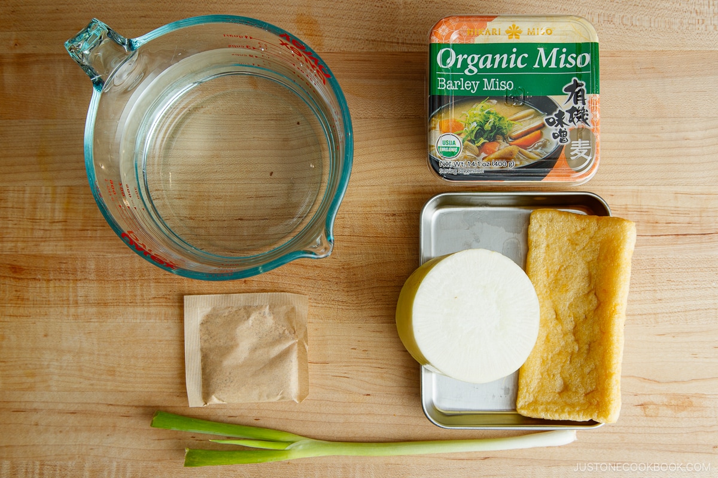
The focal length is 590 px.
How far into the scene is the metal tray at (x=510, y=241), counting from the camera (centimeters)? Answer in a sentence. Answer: The image puts the metal tray at (x=510, y=241) at a depth of 40.6cm.
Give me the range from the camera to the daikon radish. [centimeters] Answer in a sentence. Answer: The camera sees the daikon radish at a depth of 36.8cm.
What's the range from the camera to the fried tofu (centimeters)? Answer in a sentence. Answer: The fried tofu has a depth from the camera of 39.5cm.
